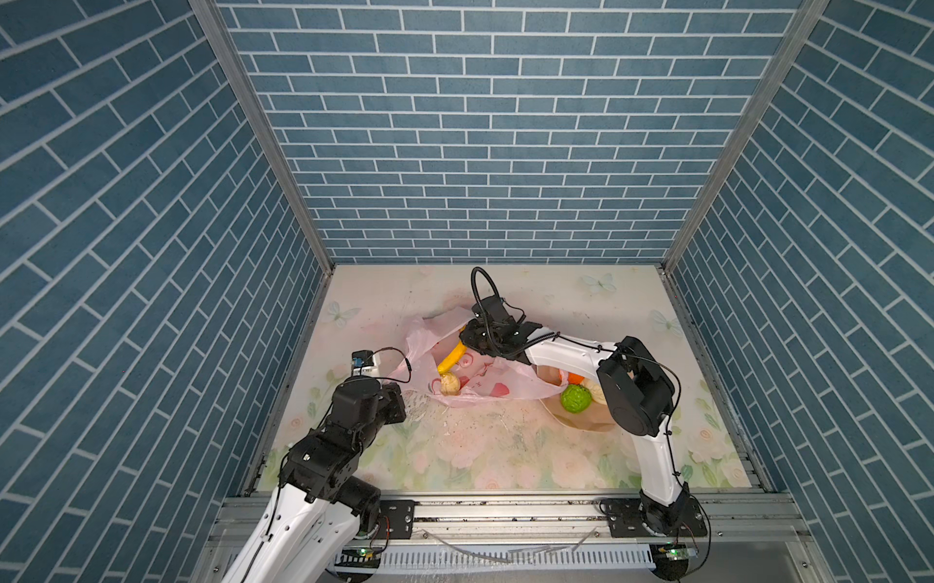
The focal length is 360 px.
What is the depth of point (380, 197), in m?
1.06
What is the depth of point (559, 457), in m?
0.84
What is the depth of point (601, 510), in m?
0.75
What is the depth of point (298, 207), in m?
1.06
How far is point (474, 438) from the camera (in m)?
0.87
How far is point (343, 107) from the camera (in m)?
0.87
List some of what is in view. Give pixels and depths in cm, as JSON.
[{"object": "green fake fruit", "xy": [576, 399], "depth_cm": 86.1}, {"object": "white slotted cable duct", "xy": [538, 558], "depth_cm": 71.4}, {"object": "aluminium base rail", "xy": [583, 521], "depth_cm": 76.5}]
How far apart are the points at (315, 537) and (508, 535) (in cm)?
37.8
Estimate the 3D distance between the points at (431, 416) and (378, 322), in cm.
34.3
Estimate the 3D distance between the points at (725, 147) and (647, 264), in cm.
42.2
